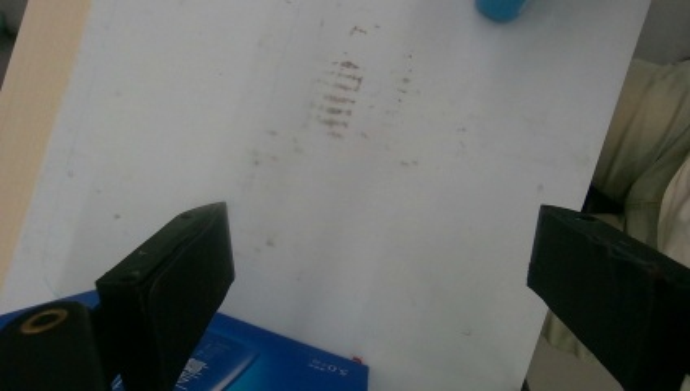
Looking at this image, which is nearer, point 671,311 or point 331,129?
point 671,311

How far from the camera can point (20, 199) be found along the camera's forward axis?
13.82 inches

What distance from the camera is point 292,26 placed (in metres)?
0.33

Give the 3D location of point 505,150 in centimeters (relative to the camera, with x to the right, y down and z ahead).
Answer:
(14.3, -4.0, 31.5)

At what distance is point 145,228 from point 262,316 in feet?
0.47

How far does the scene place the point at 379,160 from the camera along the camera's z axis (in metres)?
0.32

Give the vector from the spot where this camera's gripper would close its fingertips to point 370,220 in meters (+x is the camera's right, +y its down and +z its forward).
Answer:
(0.013, 0.015, 0.209)

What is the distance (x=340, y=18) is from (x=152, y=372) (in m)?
0.33

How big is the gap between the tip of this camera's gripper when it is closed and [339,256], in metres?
0.22

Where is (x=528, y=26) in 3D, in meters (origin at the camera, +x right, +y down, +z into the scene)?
(0.164, -0.152, 0.315)

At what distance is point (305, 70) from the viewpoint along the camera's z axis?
33.0 centimetres

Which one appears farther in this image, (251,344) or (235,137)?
(235,137)

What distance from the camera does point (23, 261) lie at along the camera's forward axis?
0.35 metres

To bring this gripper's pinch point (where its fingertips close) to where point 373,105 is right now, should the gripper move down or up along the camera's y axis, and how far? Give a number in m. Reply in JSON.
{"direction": "up", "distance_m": 0.091}

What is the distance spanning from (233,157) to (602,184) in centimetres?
47.5

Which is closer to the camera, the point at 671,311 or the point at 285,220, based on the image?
the point at 671,311

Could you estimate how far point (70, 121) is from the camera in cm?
34.8

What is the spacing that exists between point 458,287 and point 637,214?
0.28m

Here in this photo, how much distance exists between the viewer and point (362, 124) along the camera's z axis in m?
0.33

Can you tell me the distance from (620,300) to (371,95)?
0.930 ft

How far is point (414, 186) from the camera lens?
1.050 feet

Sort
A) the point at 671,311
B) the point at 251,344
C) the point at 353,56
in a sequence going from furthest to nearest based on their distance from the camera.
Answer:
the point at 353,56
the point at 251,344
the point at 671,311

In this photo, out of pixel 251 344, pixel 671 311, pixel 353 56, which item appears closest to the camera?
pixel 671 311

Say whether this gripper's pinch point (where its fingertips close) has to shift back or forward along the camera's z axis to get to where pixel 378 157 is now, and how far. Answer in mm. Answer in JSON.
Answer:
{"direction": "forward", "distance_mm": 209}

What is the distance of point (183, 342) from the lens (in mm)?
72

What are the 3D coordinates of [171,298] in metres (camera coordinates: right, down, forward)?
(-0.033, 0.019, 0.067)
